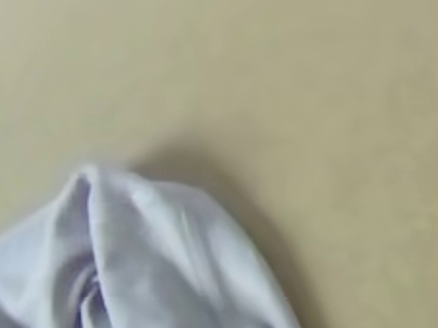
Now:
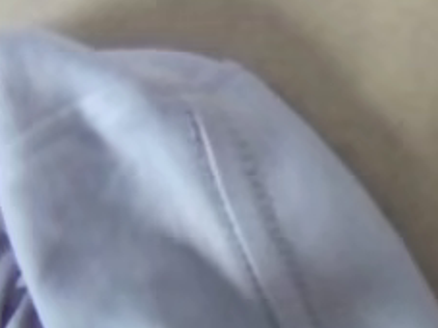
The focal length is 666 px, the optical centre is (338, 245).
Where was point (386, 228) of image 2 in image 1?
[256, 255]
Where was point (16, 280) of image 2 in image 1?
[93, 280]
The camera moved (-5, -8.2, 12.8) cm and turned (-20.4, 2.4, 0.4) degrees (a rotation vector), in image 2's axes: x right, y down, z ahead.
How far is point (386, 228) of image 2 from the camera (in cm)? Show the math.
Match in image 1: (256, 255)
Lens distortion: small
Corrected for the turn = (256, 255) rotated by (20.4, -2.4, -0.4) degrees = (221, 9)
Shift in y = 9 - 228 = -219 px
Pixels from centre = 9 - 245 = -236 px
Depth = (focal length · move down - pixels from centre · move ahead) / shift = (666 · (-8.2) - (-236) · 12.8) / (-219) = (-5461.2 - (-3020.8)) / (-219) = -2440.4 / (-219) = 11.1 cm
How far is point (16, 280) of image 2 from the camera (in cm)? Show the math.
Match in image 1: (93, 280)
Lens distortion: too large to triangulate
Depth ≈ 11.4 cm
